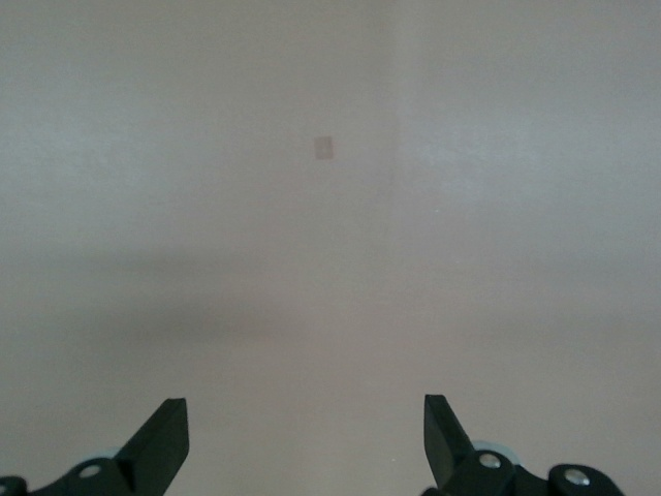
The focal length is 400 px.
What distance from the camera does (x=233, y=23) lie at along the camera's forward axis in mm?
513

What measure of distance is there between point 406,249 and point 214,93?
333mm

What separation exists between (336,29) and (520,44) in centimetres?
24.6

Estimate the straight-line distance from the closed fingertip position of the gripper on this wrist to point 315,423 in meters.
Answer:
0.472

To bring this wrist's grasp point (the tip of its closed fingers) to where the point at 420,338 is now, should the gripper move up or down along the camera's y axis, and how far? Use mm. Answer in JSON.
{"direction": "down", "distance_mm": 63}

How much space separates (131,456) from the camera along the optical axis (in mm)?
114

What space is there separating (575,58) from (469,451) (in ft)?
1.970

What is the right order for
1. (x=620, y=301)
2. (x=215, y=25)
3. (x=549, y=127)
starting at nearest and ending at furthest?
1. (x=215, y=25)
2. (x=549, y=127)
3. (x=620, y=301)

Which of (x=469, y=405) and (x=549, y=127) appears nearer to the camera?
(x=549, y=127)

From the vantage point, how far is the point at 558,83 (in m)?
0.538

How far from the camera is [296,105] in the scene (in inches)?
20.88

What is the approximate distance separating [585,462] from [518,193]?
436mm

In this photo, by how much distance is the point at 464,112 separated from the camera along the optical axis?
539mm

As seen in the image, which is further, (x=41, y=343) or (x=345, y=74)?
(x=41, y=343)

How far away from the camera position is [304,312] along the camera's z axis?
1.870ft

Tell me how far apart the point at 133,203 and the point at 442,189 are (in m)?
0.423

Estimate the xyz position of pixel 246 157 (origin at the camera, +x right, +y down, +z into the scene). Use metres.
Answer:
(-0.117, -0.127, 0.538)

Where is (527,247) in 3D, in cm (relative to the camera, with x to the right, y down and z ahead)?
(27.6, -0.7, 56.8)

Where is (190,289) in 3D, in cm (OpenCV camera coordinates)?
(-20.1, 5.2, 56.0)

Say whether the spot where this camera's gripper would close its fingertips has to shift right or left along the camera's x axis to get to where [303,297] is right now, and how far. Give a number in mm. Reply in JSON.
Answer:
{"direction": "left", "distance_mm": 33}

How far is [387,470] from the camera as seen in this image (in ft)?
2.002

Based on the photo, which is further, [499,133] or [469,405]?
[469,405]

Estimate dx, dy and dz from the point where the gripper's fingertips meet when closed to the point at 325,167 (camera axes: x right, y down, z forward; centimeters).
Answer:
(0.0, -17.7, 37.9)

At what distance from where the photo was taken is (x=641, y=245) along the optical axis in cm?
57.4

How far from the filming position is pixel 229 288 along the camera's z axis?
56.2cm

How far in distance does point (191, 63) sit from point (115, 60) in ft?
0.322

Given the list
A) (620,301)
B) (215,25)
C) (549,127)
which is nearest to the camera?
(215,25)
